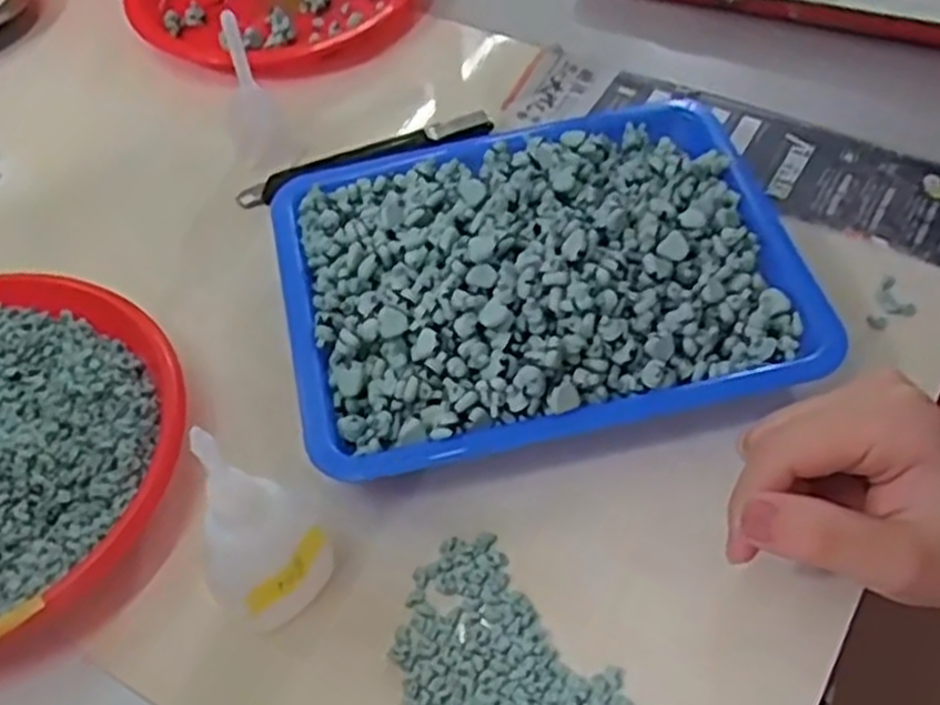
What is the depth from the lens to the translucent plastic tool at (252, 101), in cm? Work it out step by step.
Edges: (220, 12), (270, 162)
True size across the line of sight ≈ 7.9 cm
Apparent size = √((270 − 220)² + (162 − 12)²) = 158 px
Focal length ≈ 880 px
Distance = focal length × true size ÷ apparent size = 880 × 7.9 ÷ 158 = 44.0 cm
